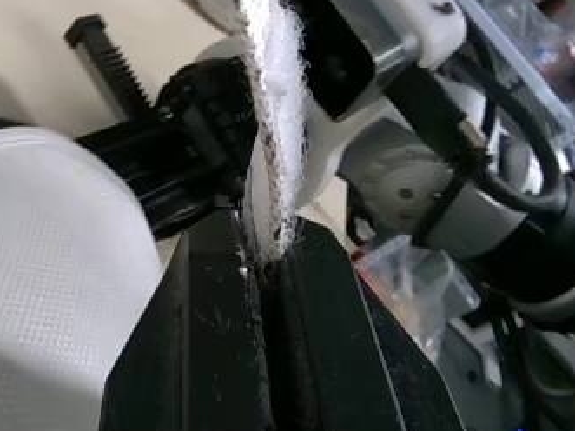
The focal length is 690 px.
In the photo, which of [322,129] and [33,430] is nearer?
[33,430]

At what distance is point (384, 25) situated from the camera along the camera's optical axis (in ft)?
0.576

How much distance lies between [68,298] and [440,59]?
0.114 metres

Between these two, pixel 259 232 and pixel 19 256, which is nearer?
pixel 259 232

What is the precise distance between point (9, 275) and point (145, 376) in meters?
0.064

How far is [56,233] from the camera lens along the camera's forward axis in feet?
0.445

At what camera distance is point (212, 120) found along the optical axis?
7.85 inches

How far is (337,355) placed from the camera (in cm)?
6.6

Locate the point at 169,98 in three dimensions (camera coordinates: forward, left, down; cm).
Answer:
(21.1, 3.7, -3.7)

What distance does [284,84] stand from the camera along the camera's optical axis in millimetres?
76

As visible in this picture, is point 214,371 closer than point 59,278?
Yes

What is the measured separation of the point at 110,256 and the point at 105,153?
2.14 inches

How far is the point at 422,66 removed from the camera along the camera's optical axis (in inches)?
7.22

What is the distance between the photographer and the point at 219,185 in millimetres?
205

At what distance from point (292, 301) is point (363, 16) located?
12.0 centimetres

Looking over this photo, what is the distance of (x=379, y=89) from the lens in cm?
18.9

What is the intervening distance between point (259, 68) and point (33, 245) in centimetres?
7.5

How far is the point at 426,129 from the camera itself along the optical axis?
189 mm

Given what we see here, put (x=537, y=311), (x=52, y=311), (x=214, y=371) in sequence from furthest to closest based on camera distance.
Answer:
(x=537, y=311)
(x=52, y=311)
(x=214, y=371)

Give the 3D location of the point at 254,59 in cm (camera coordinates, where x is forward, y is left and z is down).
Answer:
(7.2, 0.4, -1.6)

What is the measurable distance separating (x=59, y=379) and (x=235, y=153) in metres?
0.105

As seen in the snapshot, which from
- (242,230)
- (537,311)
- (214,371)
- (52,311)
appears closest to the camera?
(214,371)

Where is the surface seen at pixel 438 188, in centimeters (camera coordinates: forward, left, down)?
(28.4, -5.9, -1.1)
